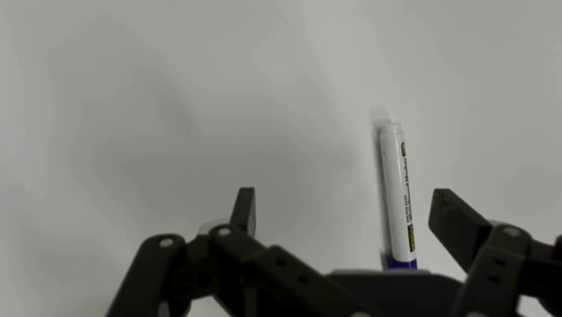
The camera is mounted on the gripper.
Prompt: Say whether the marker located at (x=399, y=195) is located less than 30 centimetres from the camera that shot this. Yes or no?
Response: yes

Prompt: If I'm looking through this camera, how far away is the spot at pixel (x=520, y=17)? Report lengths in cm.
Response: Around 21.8 centimetres.

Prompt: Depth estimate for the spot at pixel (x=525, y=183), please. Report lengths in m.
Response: It's roughly 0.242 metres from the lens.

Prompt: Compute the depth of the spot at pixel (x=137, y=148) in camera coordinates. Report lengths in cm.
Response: It's 20.8 centimetres away.

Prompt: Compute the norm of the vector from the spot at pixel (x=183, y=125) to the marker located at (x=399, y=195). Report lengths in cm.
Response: It's about 15.2 centimetres.

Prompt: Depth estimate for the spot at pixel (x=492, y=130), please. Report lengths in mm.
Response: Its depth is about 231 millimetres.

